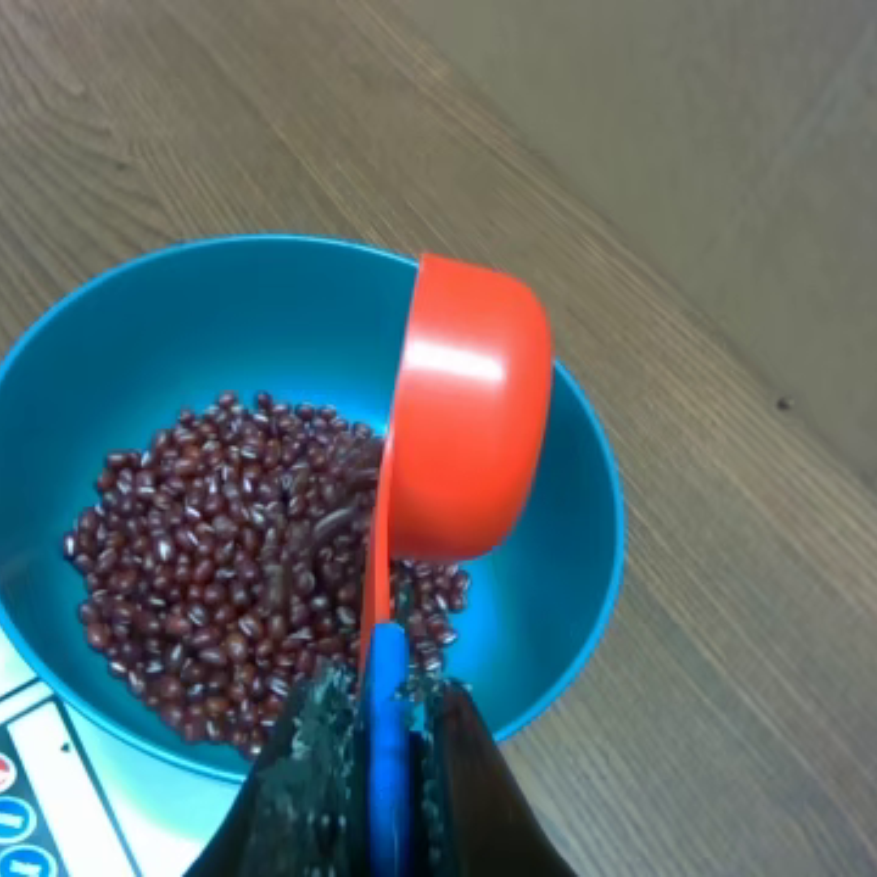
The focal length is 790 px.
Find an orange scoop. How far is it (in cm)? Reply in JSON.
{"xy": [471, 398], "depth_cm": 13.9}
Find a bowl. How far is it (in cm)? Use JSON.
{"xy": [259, 313], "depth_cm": 26.5}
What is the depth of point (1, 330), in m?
0.333
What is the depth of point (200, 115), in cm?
45.7
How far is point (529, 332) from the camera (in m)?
0.146
